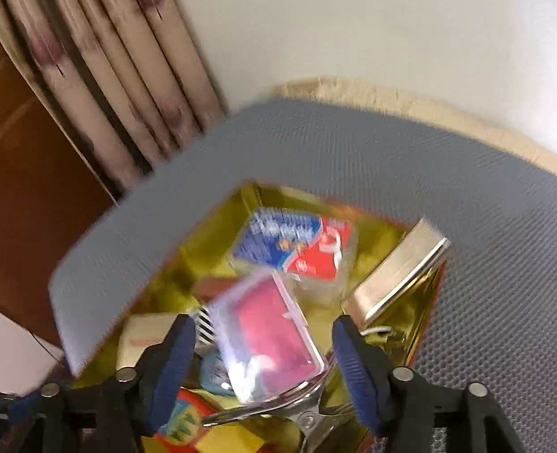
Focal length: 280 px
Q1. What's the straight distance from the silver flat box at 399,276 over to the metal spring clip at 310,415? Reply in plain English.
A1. Straight-line distance, the silver flat box at 399,276 to the metal spring clip at 310,415: 9.5 cm.

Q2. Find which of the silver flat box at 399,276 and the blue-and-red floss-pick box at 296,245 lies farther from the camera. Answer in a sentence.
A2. Of the silver flat box at 399,276 and the blue-and-red floss-pick box at 296,245, the more remote from the camera is the blue-and-red floss-pick box.

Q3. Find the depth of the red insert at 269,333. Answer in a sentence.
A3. By my estimate, the red insert at 269,333 is 15.2 cm from the camera.

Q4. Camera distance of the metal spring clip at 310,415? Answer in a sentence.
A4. The metal spring clip at 310,415 lies at roughly 12.4 cm from the camera.

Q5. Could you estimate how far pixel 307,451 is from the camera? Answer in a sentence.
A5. Along the camera's viewing axis, pixel 307,451 is 11.5 cm out.

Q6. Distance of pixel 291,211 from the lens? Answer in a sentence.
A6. The camera is separated from pixel 291,211 by 22.4 cm.

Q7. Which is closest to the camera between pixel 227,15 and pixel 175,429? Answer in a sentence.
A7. Looking at pixel 227,15 and pixel 175,429, what sits nearer the lens is pixel 175,429.

